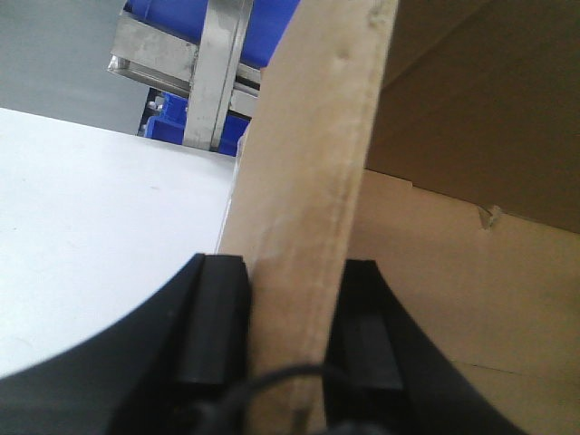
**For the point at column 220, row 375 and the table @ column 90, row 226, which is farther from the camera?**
table @ column 90, row 226

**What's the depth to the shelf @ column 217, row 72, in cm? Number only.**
63.0

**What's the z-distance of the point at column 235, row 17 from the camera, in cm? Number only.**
63.9

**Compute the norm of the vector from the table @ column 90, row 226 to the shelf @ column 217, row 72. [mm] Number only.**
274

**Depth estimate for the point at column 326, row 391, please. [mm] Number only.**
88

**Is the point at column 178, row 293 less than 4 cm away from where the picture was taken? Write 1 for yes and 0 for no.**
0

